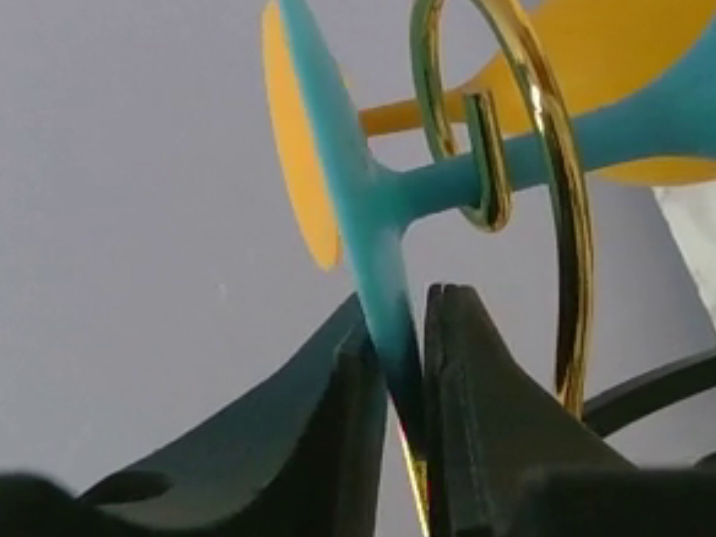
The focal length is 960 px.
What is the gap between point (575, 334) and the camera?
0.453 ft

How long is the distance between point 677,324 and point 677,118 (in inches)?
18.57

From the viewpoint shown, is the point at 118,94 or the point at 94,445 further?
the point at 118,94

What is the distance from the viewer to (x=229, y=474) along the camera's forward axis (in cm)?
7.7

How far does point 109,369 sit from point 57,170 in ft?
0.38

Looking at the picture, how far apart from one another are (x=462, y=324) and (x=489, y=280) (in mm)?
459

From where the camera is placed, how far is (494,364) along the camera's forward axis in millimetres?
105

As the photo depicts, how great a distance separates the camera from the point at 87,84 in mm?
571

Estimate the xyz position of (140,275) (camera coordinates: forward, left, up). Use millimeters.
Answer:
(543, 117, -3)

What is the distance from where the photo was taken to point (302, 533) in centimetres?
7.8

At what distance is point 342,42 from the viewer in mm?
606

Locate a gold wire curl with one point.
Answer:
(557,143)

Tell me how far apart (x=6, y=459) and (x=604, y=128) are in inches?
17.10

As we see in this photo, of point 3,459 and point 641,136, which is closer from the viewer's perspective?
point 641,136

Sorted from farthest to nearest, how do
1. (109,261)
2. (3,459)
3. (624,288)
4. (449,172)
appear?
(624,288) > (109,261) > (3,459) > (449,172)

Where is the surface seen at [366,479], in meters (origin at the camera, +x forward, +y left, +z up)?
(0.128, -0.001, -0.027)

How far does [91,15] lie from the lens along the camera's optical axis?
1.914ft

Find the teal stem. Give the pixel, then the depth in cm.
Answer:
(447,180), 14.2 cm

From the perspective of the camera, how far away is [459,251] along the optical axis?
577 mm
